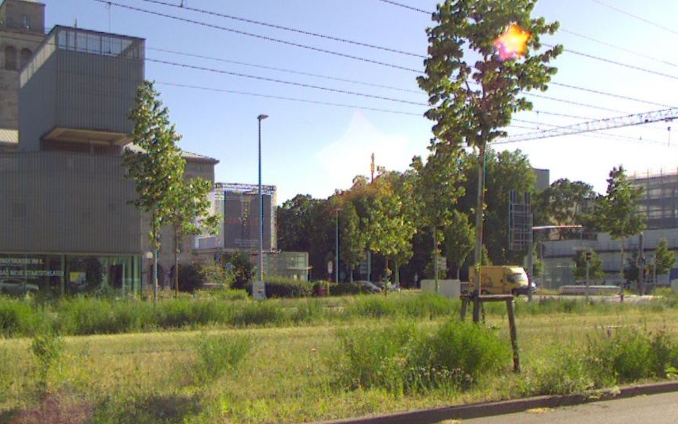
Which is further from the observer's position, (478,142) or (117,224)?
(117,224)

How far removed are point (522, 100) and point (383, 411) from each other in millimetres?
5325

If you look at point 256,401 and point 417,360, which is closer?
point 256,401

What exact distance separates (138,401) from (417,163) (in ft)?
61.3

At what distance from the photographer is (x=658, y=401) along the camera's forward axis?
8.73 metres

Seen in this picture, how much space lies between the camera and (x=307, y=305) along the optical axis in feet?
65.3

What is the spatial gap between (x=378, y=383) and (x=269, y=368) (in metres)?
2.31

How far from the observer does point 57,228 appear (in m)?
36.6

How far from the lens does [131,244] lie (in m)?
38.7

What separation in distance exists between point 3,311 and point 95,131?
1070 inches

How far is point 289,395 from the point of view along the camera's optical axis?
7.52 meters

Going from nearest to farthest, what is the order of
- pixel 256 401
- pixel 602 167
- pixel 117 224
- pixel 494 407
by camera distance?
pixel 256 401 → pixel 494 407 → pixel 602 167 → pixel 117 224

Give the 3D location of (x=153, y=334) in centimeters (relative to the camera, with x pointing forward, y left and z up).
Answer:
(1333, 332, -211)

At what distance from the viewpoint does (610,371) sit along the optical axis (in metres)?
9.84

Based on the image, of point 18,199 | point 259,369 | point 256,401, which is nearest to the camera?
point 256,401

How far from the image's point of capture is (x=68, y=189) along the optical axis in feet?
122

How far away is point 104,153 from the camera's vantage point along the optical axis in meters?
38.3

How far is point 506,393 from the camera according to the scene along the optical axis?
8.19 meters

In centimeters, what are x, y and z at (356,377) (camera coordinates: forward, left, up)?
(897, -19, -187)

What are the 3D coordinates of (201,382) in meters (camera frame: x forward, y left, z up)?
(8.37, 1.54, -1.83)

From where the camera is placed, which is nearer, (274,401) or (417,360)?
(274,401)

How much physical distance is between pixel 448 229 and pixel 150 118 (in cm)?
4219

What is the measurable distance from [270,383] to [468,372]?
2610mm
